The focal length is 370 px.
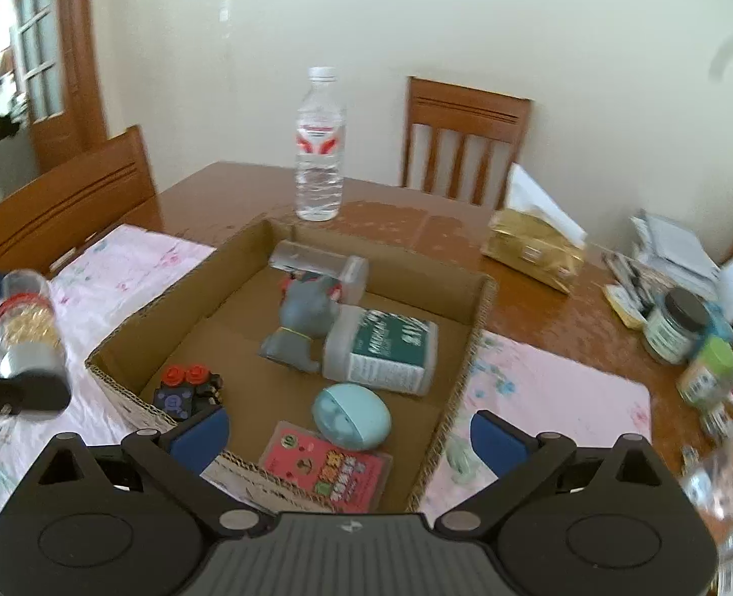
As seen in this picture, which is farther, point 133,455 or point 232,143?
point 232,143

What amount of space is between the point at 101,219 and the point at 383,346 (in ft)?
1.95

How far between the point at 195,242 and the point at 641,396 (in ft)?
1.94

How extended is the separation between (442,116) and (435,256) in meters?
0.77

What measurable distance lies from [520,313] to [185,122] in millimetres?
1644

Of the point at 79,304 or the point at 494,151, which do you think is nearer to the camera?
the point at 79,304

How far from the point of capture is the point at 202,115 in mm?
1386

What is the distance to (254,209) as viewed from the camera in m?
0.56

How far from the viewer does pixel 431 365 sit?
267 millimetres

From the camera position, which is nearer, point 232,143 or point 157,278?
point 157,278

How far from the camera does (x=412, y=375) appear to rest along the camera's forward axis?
26.8 cm

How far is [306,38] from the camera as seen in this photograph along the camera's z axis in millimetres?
1067

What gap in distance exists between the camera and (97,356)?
0.747 ft

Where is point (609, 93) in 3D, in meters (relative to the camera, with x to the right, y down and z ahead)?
(0.745, -0.639, 0.843)

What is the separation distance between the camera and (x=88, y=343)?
1.055ft

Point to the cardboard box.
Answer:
[470, 301]

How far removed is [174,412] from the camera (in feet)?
0.78

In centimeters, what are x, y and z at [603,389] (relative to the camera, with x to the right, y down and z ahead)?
(24.3, 8.9, 32.0)
